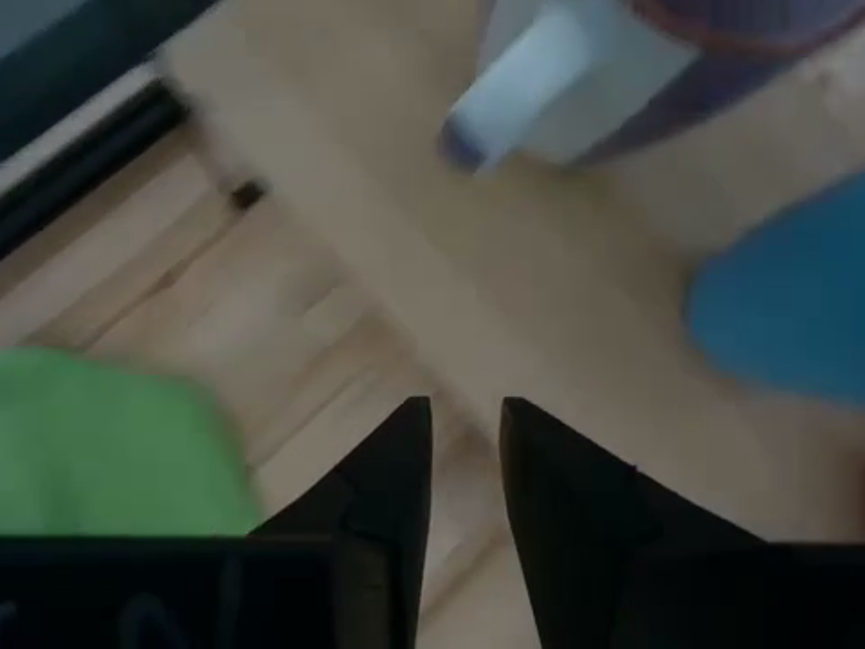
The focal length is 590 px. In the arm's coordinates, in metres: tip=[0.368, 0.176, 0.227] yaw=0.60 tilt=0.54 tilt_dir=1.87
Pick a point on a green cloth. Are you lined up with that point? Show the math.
Green cloth: at (67, 447)
Spot straight below the gripper: (408, 430)
Offset right in the picture ≈ -0.162 m
Offset up in the picture ≈ -0.009 m
Picture right, in the arm's axes = (cos(yaw), sin(yaw)) = (cos(0.60), sin(0.60)) = (0.825, 0.565)
Picture up, in the arm's axes = (-sin(yaw), cos(yaw)) = (-0.565, 0.825)
Move = offset right × picture right + offset up × picture up = -0.162 × (0.825, 0.565) + (-0.009) × (-0.565, 0.825) = (-0.129, -0.099) m
Target = tip + move = (0.368, 0.176) + (-0.129, -0.099) = (0.239, 0.077) m
Distance to move = √((-0.129)² + (-0.099)²) = 0.163 m
Lined up (within 0.02 m)? 0.163 ≥ 0.02, so no
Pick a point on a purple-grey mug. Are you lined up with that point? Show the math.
Purple-grey mug: at (608, 73)
Spot straight below the gripper: (408, 430)
Offset right in the picture ≈ 0.032 m
Offset up in the picture ≈ 0.079 m
Picture right, in the arm's axes = (cos(yaw), sin(yaw)) = (cos(0.60), sin(0.60)) = (0.825, 0.565)
Picture up, in the arm's axes = (-sin(yaw), cos(yaw)) = (-0.565, 0.825)
Move = offset right × picture right + offset up × picture up = 0.032 × (0.825, 0.565) + 0.079 × (-0.565, 0.825) = (-0.018, 0.083) m
Target = tip + move = (0.368, 0.176) + (-0.018, 0.083) = (0.350, 0.259) m
Distance to move = √((-0.018)² + 0.083²) = 0.085 m
Lined up (within 0.02 m)? 0.085 ≥ 0.02, so no
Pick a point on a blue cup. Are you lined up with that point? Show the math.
Blue cup: at (840, 309)
Spot straight below the gripper: (408, 430)
Offset right in the picture ≈ 0.094 m
Offset up in the picture ≈ 0.028 m
Picture right, in the arm's axes = (cos(yaw), sin(yaw)) = (cos(0.60), sin(0.60)) = (0.825, 0.565)
Picture up, in the arm's axes = (-sin(yaw), cos(yaw)) = (-0.565, 0.825)
Move = offset right × picture right + offset up × picture up = 0.094 × (0.825, 0.565) + 0.028 × (-0.565, 0.825) = (0.062, 0.076) m
Target = tip + move = (0.368, 0.176) + (0.062, 0.076) = (0.430, 0.252) m
Distance to move = √(0.062² + 0.076²) = 0.098 m
Lined up (within 0.02 m)? 0.098 ≥ 0.02, so no
